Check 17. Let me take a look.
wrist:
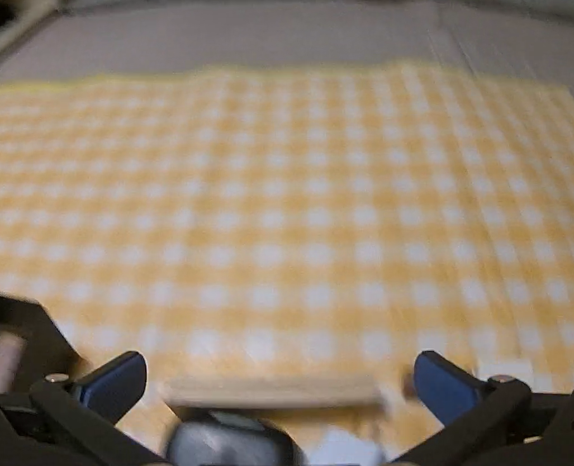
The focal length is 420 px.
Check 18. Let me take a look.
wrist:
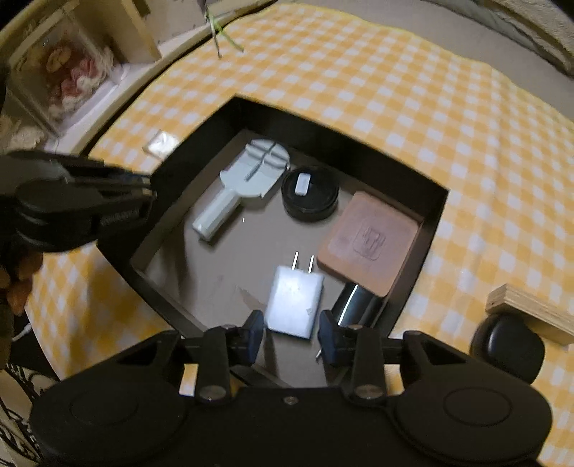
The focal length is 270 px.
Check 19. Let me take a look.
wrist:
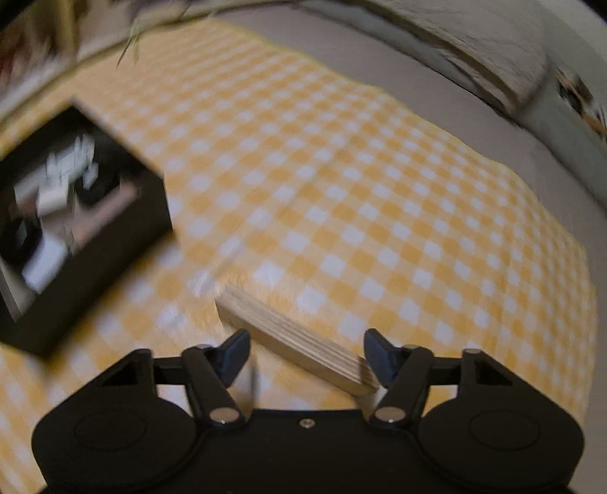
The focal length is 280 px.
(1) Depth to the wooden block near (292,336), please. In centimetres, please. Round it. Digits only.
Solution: 18
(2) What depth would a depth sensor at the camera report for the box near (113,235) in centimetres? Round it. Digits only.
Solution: 17
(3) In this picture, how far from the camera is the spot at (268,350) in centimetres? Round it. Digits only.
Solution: 20
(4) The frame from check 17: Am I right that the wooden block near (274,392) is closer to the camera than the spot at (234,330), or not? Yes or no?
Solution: yes
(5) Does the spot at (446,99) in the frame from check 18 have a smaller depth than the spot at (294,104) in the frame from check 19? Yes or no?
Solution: yes
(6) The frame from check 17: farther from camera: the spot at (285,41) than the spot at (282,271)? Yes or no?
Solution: yes
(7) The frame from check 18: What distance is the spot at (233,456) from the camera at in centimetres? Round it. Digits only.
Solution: 4
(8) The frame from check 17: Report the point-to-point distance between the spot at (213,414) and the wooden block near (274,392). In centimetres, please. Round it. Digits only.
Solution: 4
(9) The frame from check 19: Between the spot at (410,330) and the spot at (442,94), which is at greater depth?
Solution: spot at (442,94)
